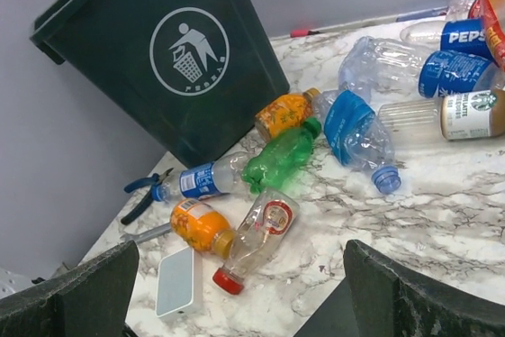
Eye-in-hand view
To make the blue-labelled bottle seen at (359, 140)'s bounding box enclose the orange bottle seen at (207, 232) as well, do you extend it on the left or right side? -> Left.
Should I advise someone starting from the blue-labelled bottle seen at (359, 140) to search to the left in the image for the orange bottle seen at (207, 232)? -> Yes.
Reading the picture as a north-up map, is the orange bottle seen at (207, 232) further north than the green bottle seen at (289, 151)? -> No.
